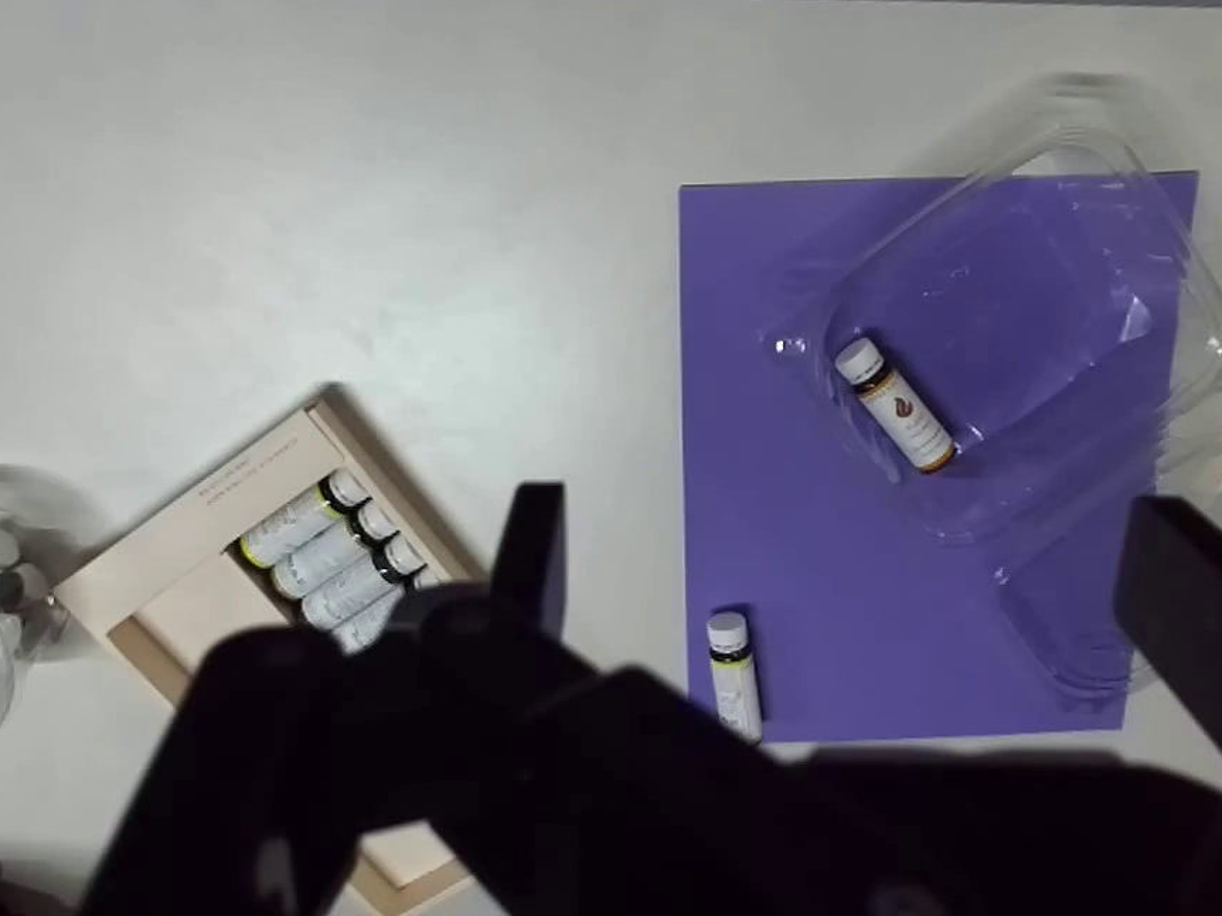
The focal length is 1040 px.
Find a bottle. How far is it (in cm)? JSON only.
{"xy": [884, 390], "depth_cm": 53.1}
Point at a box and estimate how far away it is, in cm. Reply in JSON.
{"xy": [160, 595], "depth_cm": 58.1}
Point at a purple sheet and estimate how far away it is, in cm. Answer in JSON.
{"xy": [891, 656], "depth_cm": 60.6}
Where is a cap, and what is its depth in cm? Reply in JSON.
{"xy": [727, 627], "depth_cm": 57.8}
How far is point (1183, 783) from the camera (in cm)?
9.5
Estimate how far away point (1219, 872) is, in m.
0.073
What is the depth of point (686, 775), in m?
0.085
